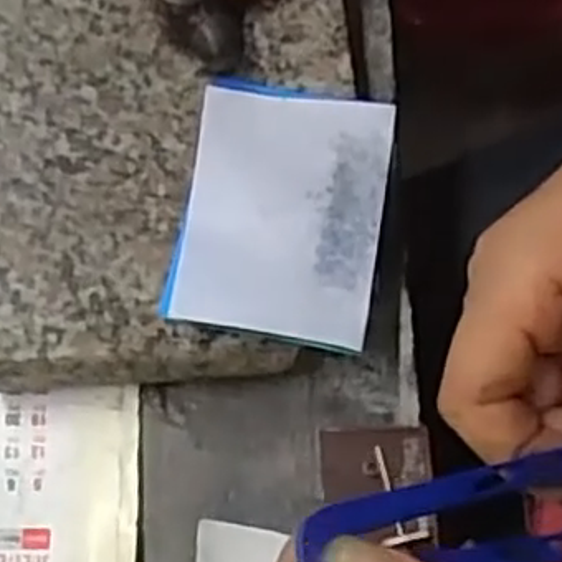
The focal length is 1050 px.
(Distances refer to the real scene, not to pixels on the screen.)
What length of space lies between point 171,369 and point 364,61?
0.458 ft

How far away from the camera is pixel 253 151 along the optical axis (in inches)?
14.53

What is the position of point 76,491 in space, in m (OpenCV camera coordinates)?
(-0.068, 0.070, 0.343)

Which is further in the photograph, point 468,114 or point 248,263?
point 468,114

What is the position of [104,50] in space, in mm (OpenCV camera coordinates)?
(-63, -82, 379)

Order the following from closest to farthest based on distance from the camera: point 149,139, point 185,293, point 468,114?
point 185,293 → point 149,139 → point 468,114

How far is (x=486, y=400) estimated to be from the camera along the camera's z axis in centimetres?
27.6

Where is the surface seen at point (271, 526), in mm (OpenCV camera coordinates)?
(-3, 81, 345)

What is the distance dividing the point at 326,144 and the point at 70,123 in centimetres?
8.9

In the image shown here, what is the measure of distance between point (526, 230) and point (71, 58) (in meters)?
0.181

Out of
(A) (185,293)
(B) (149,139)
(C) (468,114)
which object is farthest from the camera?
(C) (468,114)

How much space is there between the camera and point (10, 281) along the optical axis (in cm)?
34.4

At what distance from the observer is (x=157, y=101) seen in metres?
0.373

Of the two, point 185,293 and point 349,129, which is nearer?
point 185,293

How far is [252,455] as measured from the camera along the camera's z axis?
1.168 ft

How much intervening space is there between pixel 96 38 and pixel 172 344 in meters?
0.118

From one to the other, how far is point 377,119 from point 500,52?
0.731m

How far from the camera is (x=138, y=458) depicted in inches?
13.72

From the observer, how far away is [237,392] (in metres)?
0.360

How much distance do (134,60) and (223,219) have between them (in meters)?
0.070

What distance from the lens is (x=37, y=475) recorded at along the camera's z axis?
344 mm

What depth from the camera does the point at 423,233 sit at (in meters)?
0.557
